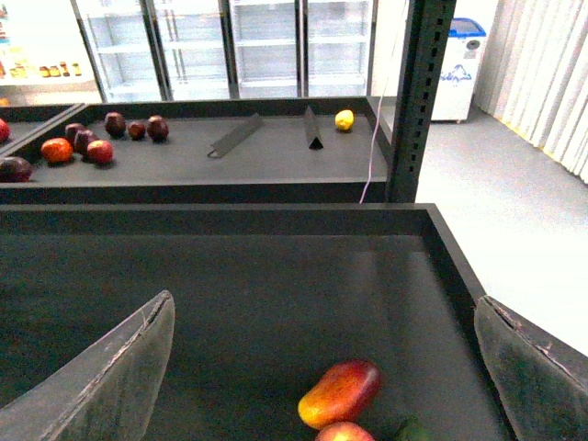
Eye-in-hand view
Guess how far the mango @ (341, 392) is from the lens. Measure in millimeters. around 456 millimeters
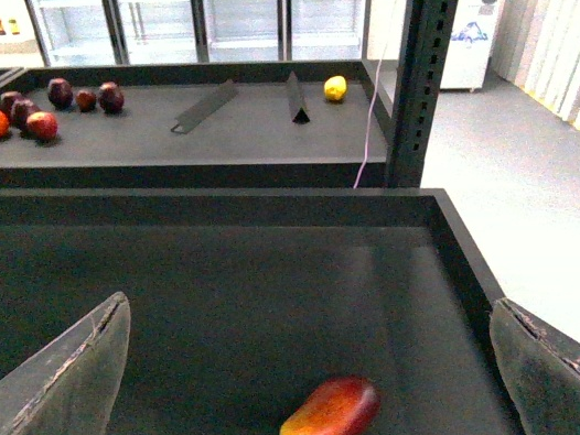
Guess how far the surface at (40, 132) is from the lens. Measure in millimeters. around 1120 millimeters
